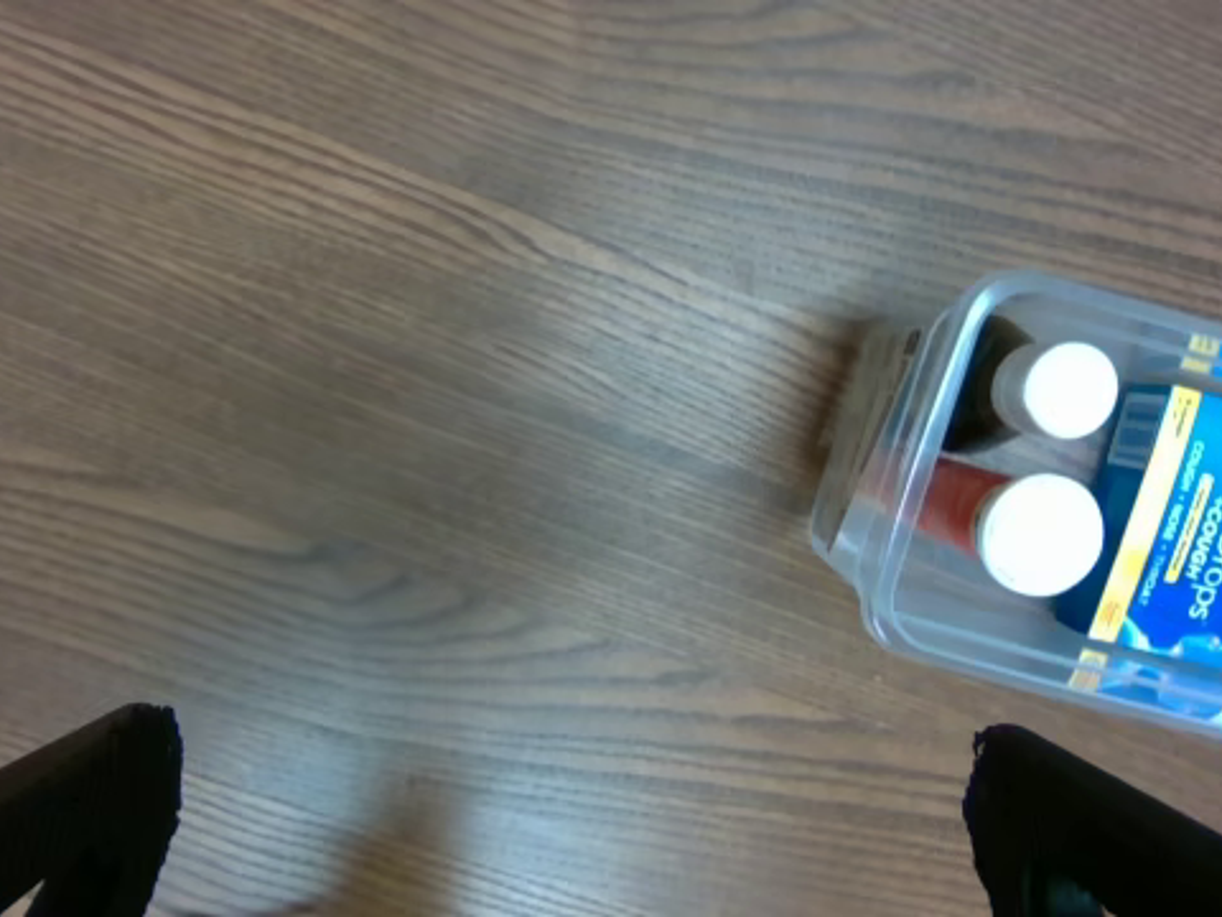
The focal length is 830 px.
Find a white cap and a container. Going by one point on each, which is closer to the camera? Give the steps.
White cap: at (1039, 526), depth ~ 22.6 cm
Container: at (869, 523), depth ~ 28.2 cm
Depths: 22.6 < 28.2
Closer: white cap
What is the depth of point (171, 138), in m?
0.331
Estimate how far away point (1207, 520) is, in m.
0.341
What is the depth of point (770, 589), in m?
0.373
